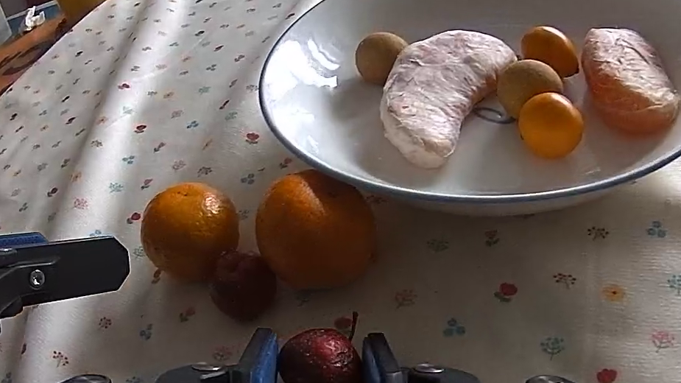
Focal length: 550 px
Prompt: Is a finger opening of 1.2 centimeters too small for the brownish fruit near (x=244, y=282)?
a: Yes
b: No
Response: a

Prompt: To bring the white bowl near (x=317, y=105) over to the brownish fruit near (x=244, y=282), does the robot need to move it down or up in the image?
a: up
b: down
Response: b

